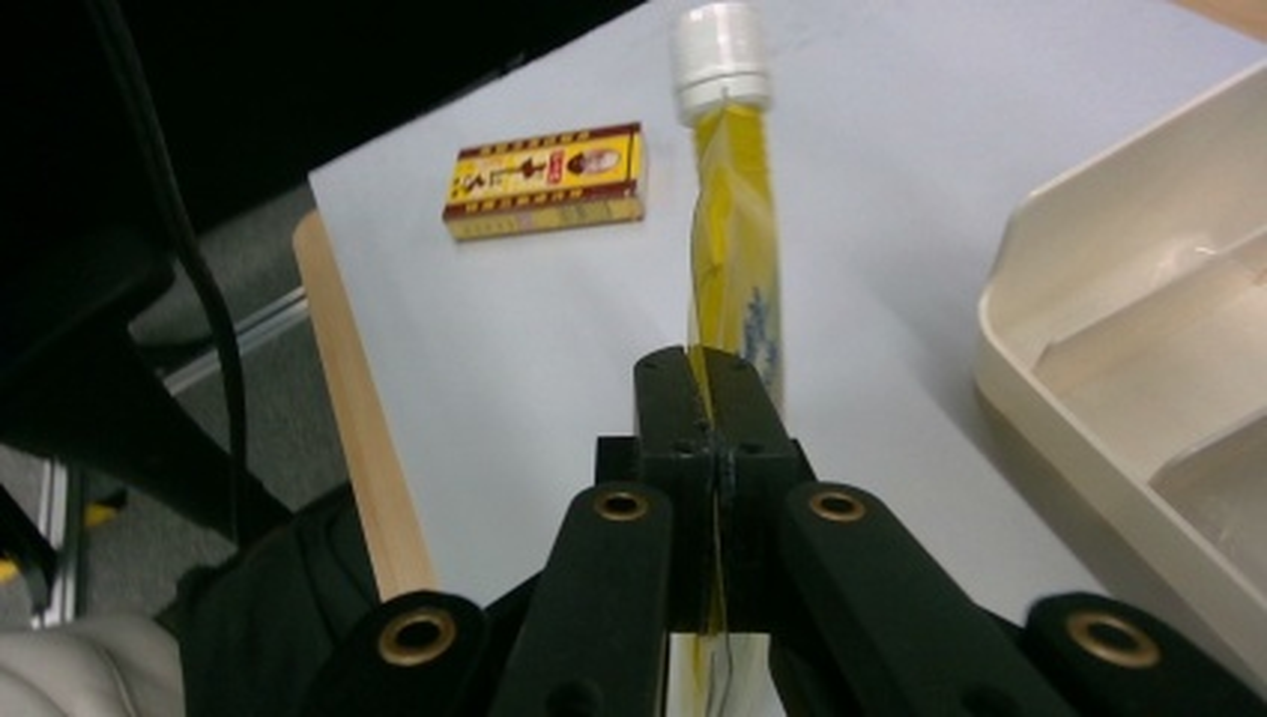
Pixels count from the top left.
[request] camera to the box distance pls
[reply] About 38.0 centimeters
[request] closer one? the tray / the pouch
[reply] The pouch
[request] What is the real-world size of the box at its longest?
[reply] About 12.2 centimeters
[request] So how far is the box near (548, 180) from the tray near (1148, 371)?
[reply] About 30.6 centimeters
